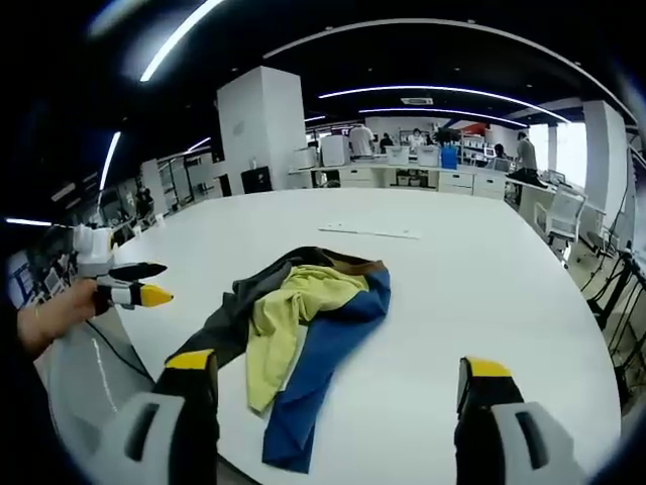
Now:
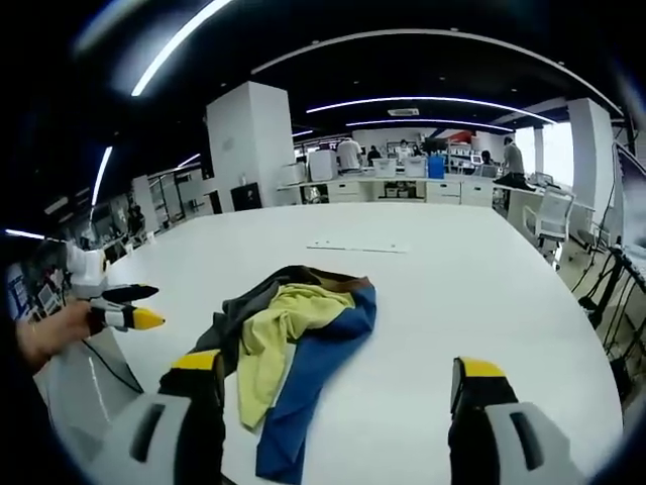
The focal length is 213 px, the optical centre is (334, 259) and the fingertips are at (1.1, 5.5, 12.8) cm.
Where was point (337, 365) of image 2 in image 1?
[350, 348]
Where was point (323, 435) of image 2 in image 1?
[333, 421]
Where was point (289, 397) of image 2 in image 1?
[299, 380]
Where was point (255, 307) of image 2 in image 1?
[266, 288]
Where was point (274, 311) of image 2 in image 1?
[286, 292]
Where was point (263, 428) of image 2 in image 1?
[272, 413]
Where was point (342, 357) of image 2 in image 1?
[355, 340]
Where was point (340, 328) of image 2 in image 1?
[353, 311]
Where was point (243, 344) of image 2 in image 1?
[254, 324]
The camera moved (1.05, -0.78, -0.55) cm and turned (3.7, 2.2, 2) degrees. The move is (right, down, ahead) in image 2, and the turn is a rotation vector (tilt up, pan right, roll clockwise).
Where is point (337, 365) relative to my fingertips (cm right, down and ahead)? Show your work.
In image 1: (350, 348)
Lens distortion: small
Corrected for the turn = (350, 348) rotated by (-3.7, -2.2, -2) degrees = (346, 364)
Parallax in x = 346 − 337 = 9 px, too small to triangulate
Depth ≈ 25.2 cm
Right of the camera ≈ 0.4 cm
Down from the camera ≈ 13.7 cm
Offset = (right, down, depth) − fingertips = (0.4, 13.7, 25.2) − (1.1, 5.5, 12.8) = (-0.7, 8.2, 12.4) cm
Would closing now pinch that exact spot? no
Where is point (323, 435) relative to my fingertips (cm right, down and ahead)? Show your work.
In image 1: (333, 421)
Lens distortion: too large to triangulate
Depth ≈ 16.8 cm
Right of the camera ≈ -1.2 cm
Down from the camera ≈ 18.7 cm
Offset = (right, down, depth) − fingertips = (-1.2, 18.7, 16.8) − (1.1, 5.5, 12.8) = (-2.3, 13.2, 4.0) cm
Would closing now pinch that exact spot? no
